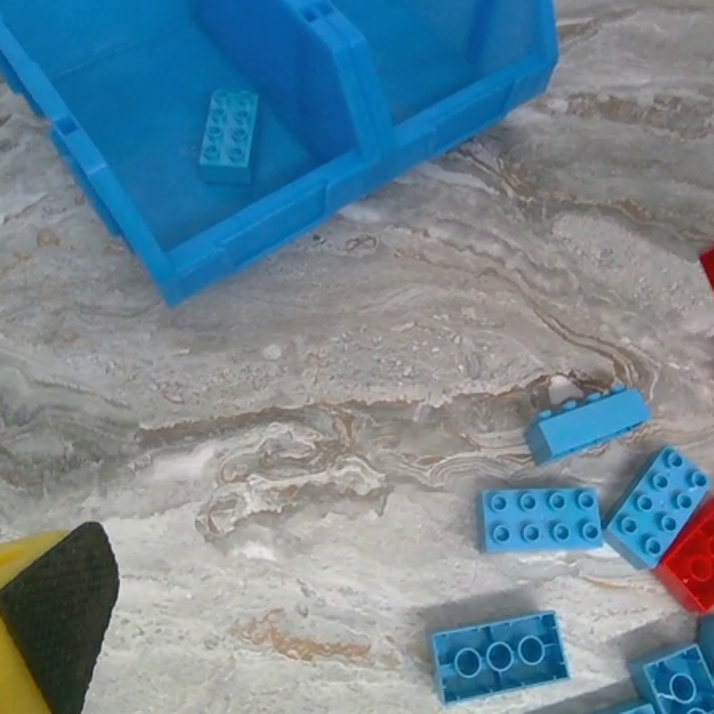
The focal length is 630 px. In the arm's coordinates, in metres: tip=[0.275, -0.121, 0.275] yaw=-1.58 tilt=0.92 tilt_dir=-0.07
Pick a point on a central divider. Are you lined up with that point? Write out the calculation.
Central divider: at (277, 43)
Going straight down, the gripper lands at: (371, 623)
Offset right in the image ≈ -0.069 m
Offset up in the image ≈ 0.321 m
Image right, in the arm's axes = (cos(yaw), sin(yaw)) = (cos(-1.58), sin(-1.58)) = (-0.009, -1.000)
Image up, in the arm's axes = (-sin(yaw), cos(yaw)) = (1.000, -0.009)
Move = offset right × image right + offset up × image up = -0.069 × (-0.009, -1.000) + 0.321 × (1.000, -0.009) = (0.322, 0.066) m
Target = tip + move = (0.275, -0.121) + (0.322, 0.066) = (0.597, -0.055) m
Distance to move = √(0.322² + 0.066²) = 0.329 m
Lined up (within 0.02 m)? 0.329 ≥ 0.02, so no
